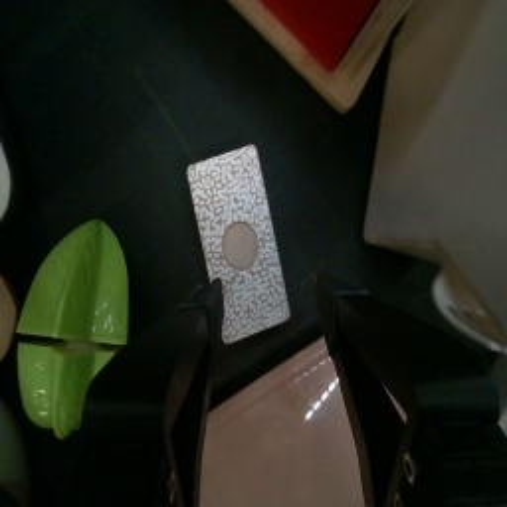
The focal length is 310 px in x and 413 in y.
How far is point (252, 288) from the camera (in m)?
0.15
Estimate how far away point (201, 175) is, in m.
0.15
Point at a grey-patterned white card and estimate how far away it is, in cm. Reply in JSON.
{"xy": [238, 248], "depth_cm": 15.4}
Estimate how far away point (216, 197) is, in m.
0.15
